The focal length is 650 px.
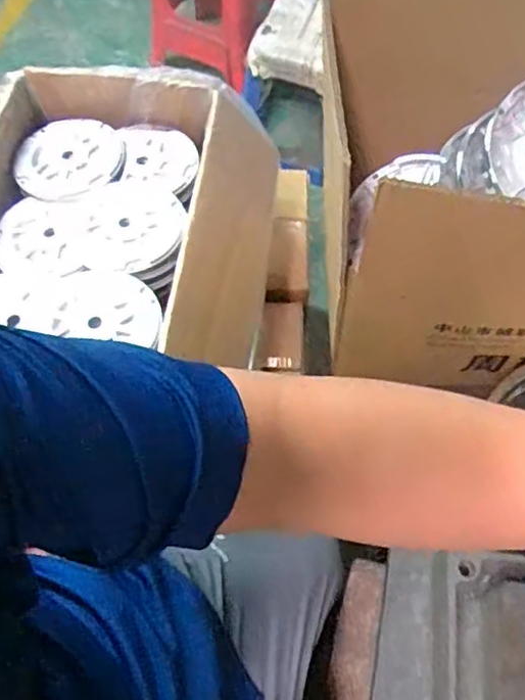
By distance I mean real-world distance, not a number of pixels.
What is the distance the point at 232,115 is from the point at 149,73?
11.4 centimetres

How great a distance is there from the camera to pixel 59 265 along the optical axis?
771mm

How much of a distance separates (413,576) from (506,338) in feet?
0.86

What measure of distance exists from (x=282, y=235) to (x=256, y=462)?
2.203 feet

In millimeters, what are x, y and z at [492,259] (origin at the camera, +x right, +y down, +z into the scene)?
(202, -79, 579)

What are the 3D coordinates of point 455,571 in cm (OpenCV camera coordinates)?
(18.1, 20.8, 59.5)

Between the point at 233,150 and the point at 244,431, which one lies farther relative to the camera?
the point at 233,150

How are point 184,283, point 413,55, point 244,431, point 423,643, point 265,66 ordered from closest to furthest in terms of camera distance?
point 244,431 < point 423,643 < point 413,55 < point 184,283 < point 265,66

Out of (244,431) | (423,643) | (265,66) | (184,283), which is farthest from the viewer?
(265,66)

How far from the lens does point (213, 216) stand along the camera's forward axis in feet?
2.62

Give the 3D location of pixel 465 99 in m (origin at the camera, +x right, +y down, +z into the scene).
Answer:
(0.229, -0.280, 0.763)

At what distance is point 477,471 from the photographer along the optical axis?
0.30 metres

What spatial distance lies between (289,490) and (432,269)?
0.34 m

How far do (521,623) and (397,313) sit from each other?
1.025 feet

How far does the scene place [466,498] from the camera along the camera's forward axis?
0.994 feet

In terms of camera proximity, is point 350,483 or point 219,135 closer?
point 350,483

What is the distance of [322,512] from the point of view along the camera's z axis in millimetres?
326

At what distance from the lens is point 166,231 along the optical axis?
30.63 inches

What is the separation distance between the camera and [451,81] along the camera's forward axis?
29.25 inches

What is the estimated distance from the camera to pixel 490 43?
2.294 ft

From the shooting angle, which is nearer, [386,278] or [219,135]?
[386,278]

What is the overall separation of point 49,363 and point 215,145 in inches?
23.98

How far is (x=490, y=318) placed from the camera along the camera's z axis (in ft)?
2.11
